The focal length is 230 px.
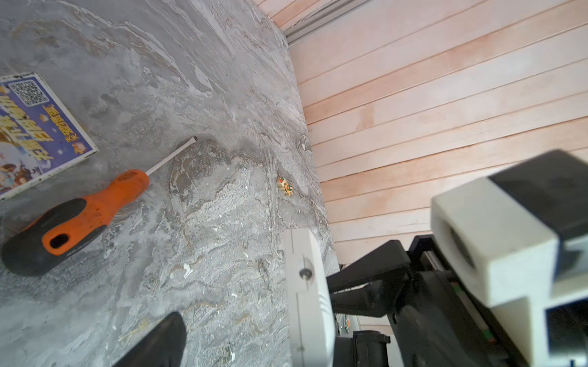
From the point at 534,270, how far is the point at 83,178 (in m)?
0.269

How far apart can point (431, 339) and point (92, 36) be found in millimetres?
316

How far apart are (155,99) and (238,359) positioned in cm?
30.9

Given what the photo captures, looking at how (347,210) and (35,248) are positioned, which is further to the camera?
(347,210)

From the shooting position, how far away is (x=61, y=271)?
161 millimetres

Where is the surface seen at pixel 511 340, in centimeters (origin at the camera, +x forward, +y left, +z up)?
(10.7, -10.0, -6.7)

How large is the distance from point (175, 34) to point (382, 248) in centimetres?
34.2

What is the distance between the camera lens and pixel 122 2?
0.246m

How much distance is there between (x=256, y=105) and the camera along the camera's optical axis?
45.7cm

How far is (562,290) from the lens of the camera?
78mm

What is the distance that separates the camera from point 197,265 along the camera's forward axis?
0.264 m

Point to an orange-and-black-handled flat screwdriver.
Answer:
(83,219)

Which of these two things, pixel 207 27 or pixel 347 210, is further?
pixel 347 210

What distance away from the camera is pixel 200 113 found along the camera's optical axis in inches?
12.43

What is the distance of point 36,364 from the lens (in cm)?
14.1

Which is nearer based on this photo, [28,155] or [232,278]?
[28,155]

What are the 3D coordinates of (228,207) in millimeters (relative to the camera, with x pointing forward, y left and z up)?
(329, 93, -32)

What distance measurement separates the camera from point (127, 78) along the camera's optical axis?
23.4 centimetres
